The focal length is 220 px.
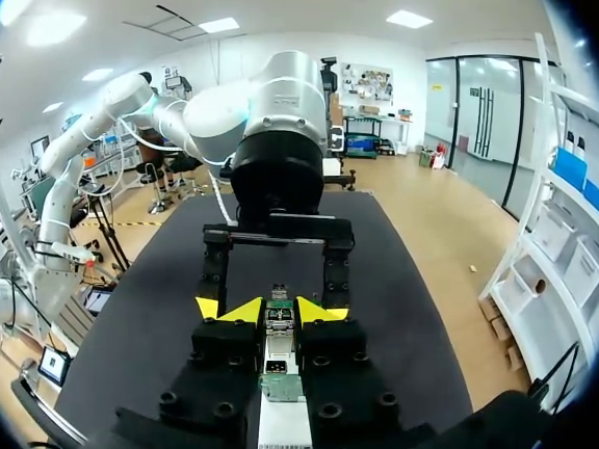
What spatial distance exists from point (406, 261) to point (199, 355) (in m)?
0.463

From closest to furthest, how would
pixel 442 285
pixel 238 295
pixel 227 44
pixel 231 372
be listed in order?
pixel 231 372
pixel 238 295
pixel 442 285
pixel 227 44

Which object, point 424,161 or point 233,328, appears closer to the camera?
point 233,328

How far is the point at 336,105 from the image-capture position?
2.732 m

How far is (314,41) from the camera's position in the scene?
2.832 metres

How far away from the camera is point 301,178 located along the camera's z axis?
143mm

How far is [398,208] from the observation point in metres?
2.098

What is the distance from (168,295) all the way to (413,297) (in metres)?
0.474

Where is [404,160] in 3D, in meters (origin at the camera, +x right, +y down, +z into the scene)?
(1.883, -1.135, 3.514)

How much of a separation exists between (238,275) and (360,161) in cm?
337.1

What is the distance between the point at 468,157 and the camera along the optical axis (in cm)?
294.1

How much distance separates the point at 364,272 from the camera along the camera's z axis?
0.424 m

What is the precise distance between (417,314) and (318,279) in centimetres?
20.3

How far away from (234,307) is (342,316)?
0.858 feet

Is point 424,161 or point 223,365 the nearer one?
point 223,365

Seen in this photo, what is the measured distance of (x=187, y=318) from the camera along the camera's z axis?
0.330 metres

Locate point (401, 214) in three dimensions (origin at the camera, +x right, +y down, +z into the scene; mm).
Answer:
(1008, -94, 1999)

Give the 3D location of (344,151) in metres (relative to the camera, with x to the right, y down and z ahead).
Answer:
(0.770, -1.232, 3.515)

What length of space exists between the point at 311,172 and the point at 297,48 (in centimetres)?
407.9

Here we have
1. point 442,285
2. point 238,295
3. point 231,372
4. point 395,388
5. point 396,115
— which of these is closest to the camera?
point 231,372

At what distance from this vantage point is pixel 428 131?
3.693m

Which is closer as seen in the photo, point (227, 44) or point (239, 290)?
point (239, 290)

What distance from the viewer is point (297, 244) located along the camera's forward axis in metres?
0.509
